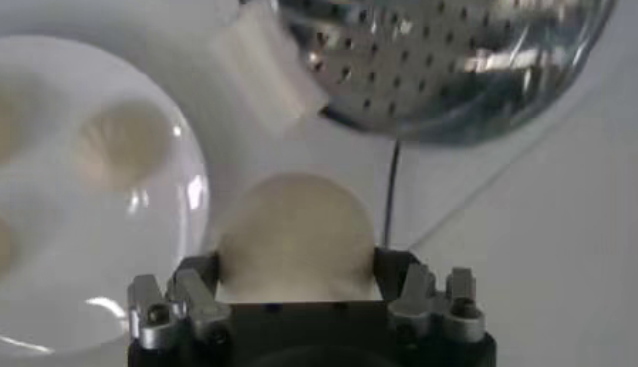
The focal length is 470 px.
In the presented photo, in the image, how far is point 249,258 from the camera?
0.745 feet

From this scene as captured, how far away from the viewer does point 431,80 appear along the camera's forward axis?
1.371 ft

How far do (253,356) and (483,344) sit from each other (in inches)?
2.86

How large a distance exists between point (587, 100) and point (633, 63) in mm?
95

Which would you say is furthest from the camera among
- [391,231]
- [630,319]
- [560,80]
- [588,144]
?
[630,319]

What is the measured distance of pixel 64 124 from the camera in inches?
17.34

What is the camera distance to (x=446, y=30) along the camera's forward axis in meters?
0.41

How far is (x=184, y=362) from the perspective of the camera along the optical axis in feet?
0.46

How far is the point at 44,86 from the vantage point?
1.382 ft

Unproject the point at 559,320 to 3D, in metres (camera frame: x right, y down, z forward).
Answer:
(0.378, 0.216, 0.775)

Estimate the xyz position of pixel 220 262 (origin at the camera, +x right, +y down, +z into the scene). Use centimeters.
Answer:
(-4.9, 3.9, 23.0)

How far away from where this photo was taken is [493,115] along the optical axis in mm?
392

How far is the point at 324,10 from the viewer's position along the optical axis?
369 mm

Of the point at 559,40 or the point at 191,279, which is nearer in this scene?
the point at 191,279

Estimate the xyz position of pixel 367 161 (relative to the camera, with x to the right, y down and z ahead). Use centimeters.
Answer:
(5.9, -2.8, 58.5)

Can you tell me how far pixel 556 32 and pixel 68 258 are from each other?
20.05 inches

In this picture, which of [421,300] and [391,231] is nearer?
[421,300]

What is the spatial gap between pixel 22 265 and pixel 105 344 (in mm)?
123

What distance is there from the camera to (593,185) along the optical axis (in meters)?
0.73

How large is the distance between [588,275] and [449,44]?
546 millimetres

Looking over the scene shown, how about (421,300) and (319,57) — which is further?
(319,57)

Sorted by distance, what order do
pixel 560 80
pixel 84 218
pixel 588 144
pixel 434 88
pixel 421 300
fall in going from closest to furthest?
pixel 421 300 < pixel 560 80 < pixel 434 88 < pixel 84 218 < pixel 588 144

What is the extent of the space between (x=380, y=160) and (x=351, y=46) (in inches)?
9.00
